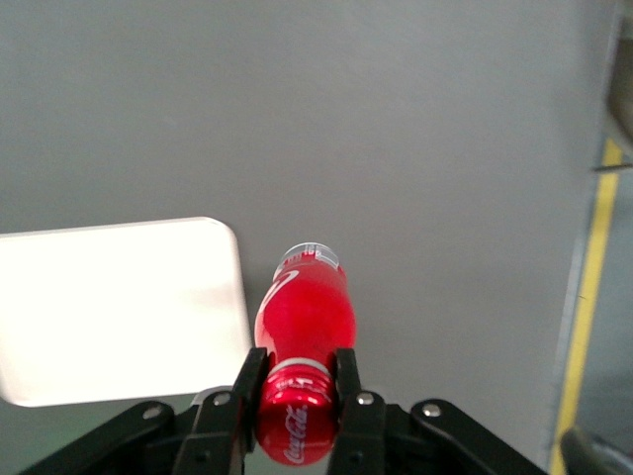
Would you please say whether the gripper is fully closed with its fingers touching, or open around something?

Open around something

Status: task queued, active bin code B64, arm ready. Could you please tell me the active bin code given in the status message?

B64

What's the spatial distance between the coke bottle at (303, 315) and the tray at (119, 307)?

Around 486 mm.

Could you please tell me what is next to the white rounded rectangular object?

A red Coca-Cola bottle is next to it, on its right.

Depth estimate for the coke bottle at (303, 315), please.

Around 169 mm.

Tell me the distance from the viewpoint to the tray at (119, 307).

Around 554 mm.

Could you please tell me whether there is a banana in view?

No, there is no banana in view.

